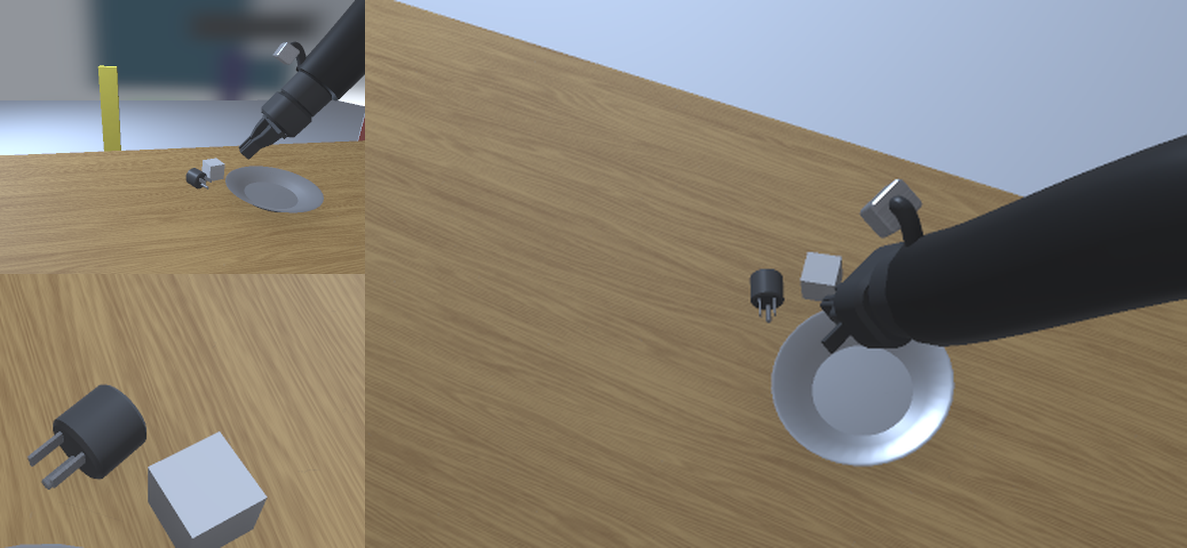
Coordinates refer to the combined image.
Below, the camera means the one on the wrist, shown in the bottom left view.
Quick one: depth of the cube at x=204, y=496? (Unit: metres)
The camera is 0.198 m from the cube at x=204, y=496.
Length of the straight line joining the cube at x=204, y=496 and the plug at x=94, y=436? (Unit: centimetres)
4.7 cm
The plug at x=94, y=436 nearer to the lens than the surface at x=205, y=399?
yes
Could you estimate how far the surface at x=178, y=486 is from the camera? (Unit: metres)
Somewhere near 0.200 m.
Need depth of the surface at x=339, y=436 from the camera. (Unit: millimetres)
Somewhere near 250 mm.
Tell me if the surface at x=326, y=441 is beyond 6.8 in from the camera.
yes
